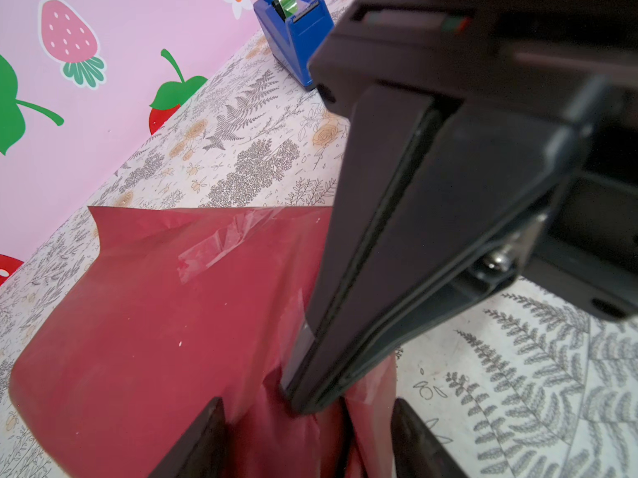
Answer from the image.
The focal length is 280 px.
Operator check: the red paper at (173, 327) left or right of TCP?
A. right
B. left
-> B
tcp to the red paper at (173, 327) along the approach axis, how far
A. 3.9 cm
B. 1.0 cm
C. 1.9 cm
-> A
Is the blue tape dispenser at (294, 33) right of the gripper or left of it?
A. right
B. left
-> B
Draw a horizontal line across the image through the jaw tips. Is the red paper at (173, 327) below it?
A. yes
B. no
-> B
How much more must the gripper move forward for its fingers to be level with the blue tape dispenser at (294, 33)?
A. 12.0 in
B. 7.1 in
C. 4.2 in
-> A
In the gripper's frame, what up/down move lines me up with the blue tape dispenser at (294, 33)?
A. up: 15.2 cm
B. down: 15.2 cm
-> A
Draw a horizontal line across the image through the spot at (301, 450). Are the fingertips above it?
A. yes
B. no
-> A
